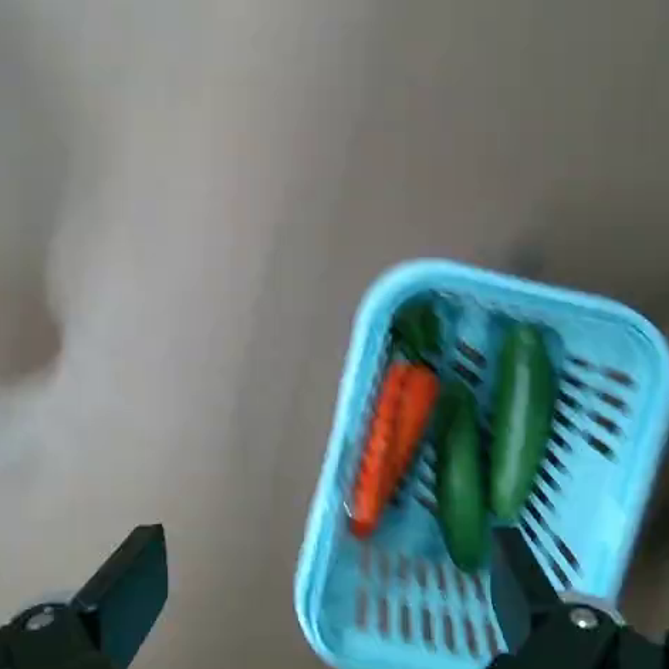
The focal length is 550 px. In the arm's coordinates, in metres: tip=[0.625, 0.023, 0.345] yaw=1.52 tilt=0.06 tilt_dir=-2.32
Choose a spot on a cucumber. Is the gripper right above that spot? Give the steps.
Cucumber: at (526, 389)
Spot straight below the gripper: (363, 401)
Offset right in the picture ≈ 0.129 m
Offset up in the picture ≈ -0.011 m (as if seen from straight overhead; perspective puts the point's pixel above the landing spot)
Picture right, in the arm's axes = (cos(yaw), sin(yaw)) = (cos(1.52), sin(1.52)) = (0.051, 0.999)
Picture up, in the arm's axes = (-sin(yaw), cos(yaw)) = (-0.999, 0.051)
Move = offset right × picture right + offset up × picture up = 0.129 × (0.051, 0.999) + (-0.011) × (-0.999, 0.051) = (0.018, 0.128) m
Target = tip + move = (0.625, 0.023) + (0.018, 0.128) = (0.643, 0.151) m
Distance to move = √(0.018² + 0.128²) = 0.129 m
Lined up (within 0.02 m)? 0.129 ≥ 0.02, so no
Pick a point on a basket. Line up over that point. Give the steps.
Basket: at (384, 605)
Spot straight below the gripper: (363, 401)
Offset right in the picture ≈ 0.012 m
Offset up in the picture ≈ -0.171 m
Picture right, in the arm's axes = (cos(yaw), sin(yaw)) = (cos(1.52), sin(1.52)) = (0.051, 0.999)
Picture up, in the arm's axes = (-sin(yaw), cos(yaw)) = (-0.999, 0.051)
Move = offset right × picture right + offset up × picture up = 0.012 × (0.051, 0.999) + (-0.171) × (-0.999, 0.051) = (0.171, 0.003) m
Target = tip + move = (0.625, 0.023) + (0.171, 0.003) = (0.796, 0.026) m
Distance to move = √(0.171² + 0.003²) = 0.171 m
Lined up to begin with (within 0.02 m)? 0.171 ≥ 0.02, so no
